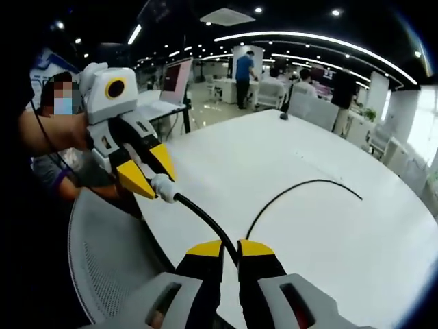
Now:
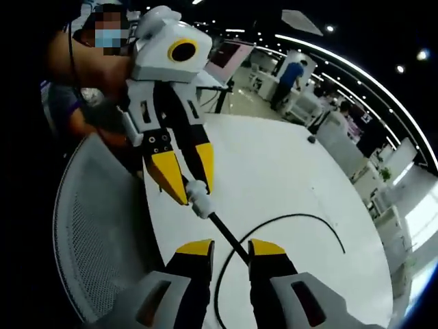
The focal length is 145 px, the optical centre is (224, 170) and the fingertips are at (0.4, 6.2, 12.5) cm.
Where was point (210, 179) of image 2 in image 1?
[170, 171]
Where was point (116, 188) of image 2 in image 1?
[119, 229]
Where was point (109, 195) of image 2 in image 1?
[115, 236]
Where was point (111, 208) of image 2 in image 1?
[120, 246]
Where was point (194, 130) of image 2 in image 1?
[146, 140]
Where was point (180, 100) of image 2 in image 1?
[130, 124]
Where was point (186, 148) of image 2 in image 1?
[144, 155]
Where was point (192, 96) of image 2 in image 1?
[140, 118]
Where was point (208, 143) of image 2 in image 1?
[160, 145]
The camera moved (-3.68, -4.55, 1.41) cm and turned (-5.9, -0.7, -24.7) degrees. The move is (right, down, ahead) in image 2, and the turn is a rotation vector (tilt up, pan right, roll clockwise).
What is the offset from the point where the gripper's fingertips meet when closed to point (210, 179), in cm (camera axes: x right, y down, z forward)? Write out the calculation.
Same point in image 1: (170, 171)
Lens distortion: small
Without the rotation = (170, 171) rotated by (5.9, 0.7, 24.7) degrees = (179, 134)
Shift in y = 134 − 179 = -45 px
Pixels from centre = 134 − 170 = -36 px
Depth = (focal length × move down − pixels from centre × move ahead) ÷ shift = (145 × (-4.55) − (-36) × 1.41) ÷ (-45) = (-659.75 − (-50.76)) ÷ (-45) = -608.99 ÷ (-45) = 13.5 cm
Right of the camera = (x − centre x) × depth ÷ focal length = (210 − 224) × 13.5 ÷ 145 = -1.3 cm
Down from the camera = (y − centre y) × depth ÷ focal length = (179 − 170) × 13.5 ÷ 145 = 0.8 cm
From the fingertips = (right, down, depth) − fingertips = (-1.3, 0.8, 13.5) − (0.4, 6.2, 12.5) = (-1.7, -5.4, 1.0) cm
Between the fingers? no
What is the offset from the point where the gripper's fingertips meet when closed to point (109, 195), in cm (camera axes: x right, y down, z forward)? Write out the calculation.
Same point in image 1: (115, 236)
Lens distortion: too large to triangulate
Depth ≈ 21.6 cm
Right of the camera ≈ -22.9 cm
Down from the camera ≈ 5.0 cm
From the fingertips = (right, down, depth) − fingertips = (-22.9, 5.0, 21.6) − (0.4, 6.2, 12.5) = (-23.3, -1.2, 9.1) cm
Between the fingers? no
